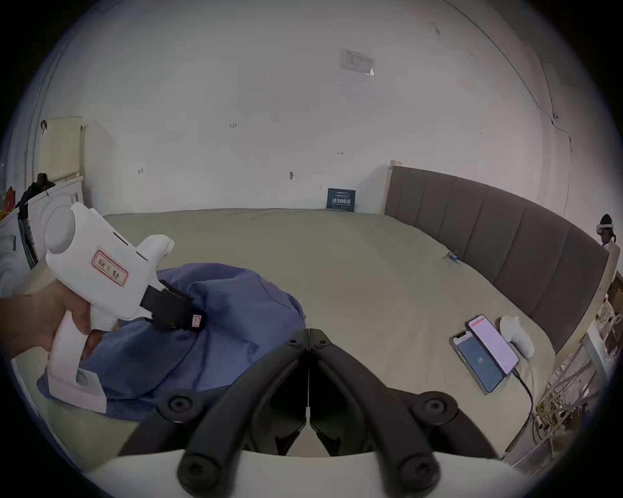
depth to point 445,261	0.495 m.
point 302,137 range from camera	0.894 m.
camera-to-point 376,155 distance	1.002 m.
